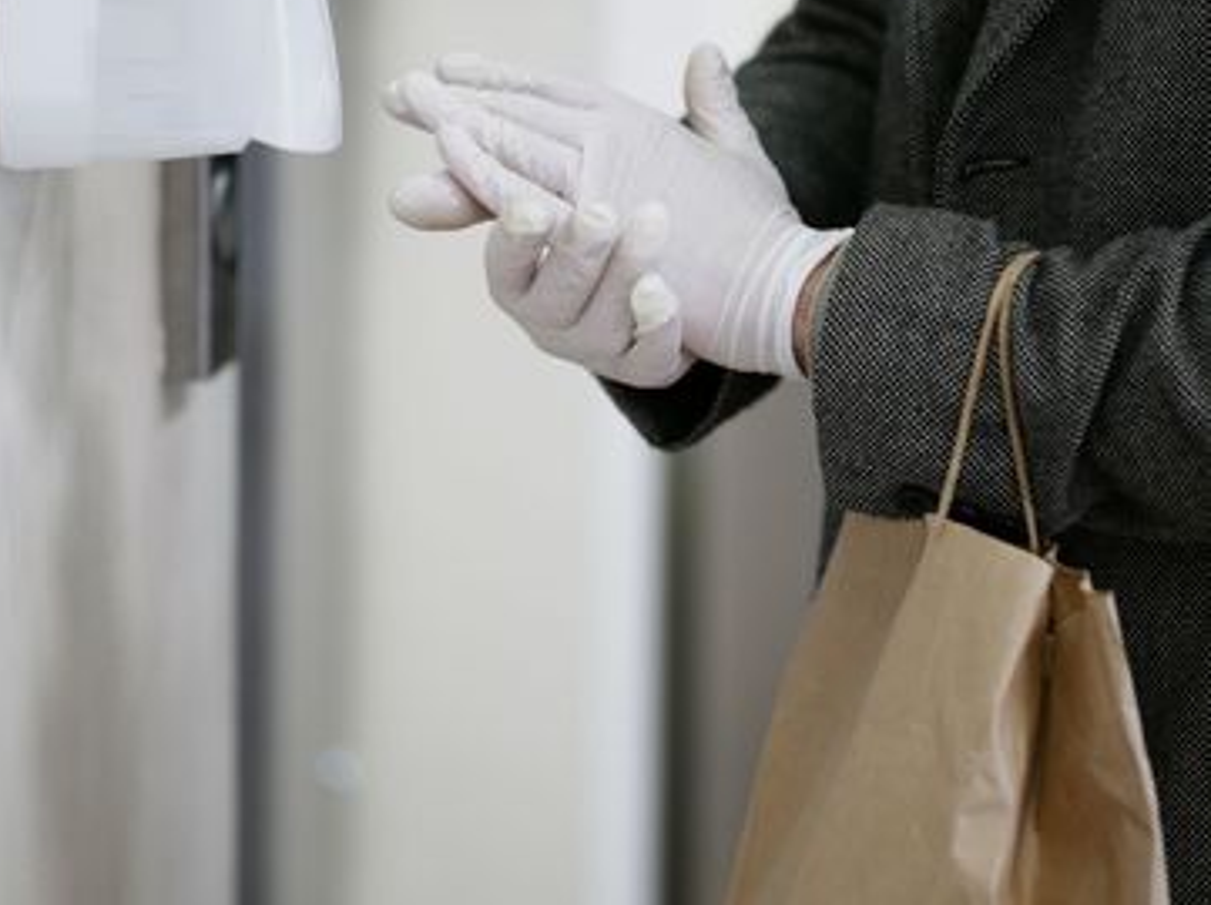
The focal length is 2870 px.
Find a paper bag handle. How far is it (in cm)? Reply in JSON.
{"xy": [1008, 400], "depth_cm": 124.5}
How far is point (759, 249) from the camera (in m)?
1.333
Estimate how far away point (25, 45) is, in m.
1.267
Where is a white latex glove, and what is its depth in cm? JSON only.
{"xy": [632, 172], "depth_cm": 133.4}
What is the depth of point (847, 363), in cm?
127.4
